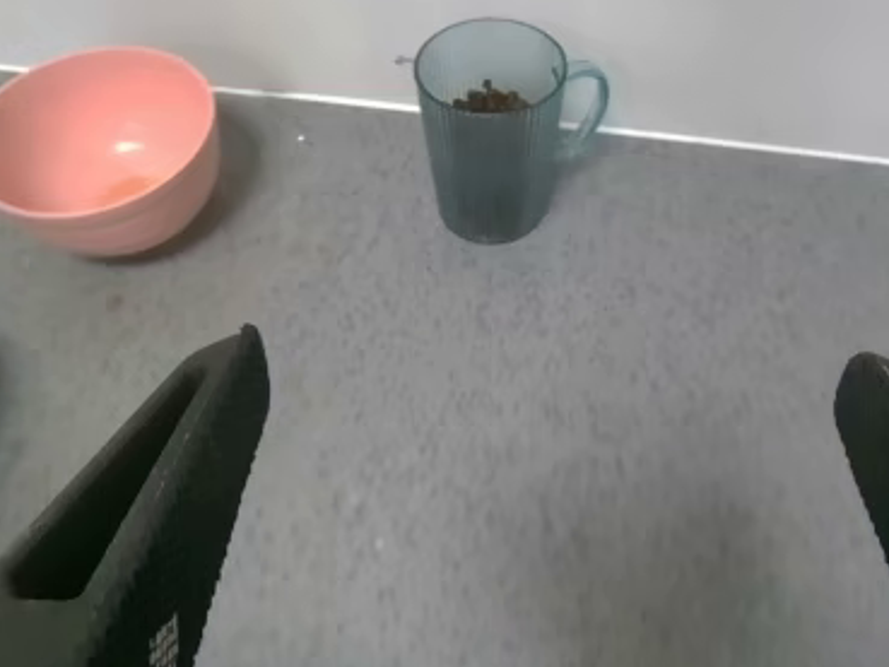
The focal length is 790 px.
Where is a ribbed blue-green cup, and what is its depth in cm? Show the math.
Pixel: (499, 152)
Opposite edges: (438, 206), (542, 32)
Apparent span = sqrt((542 - 438)^2 + (206 - 32)^2) = 203 px
True span: about 11.6 cm
Distance from the camera = focal length * true span / apparent span = 790 * 11.6 / 203 = 45.1 cm
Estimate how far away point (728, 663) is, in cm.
36.9
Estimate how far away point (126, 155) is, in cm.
51.8
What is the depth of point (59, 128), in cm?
50.1
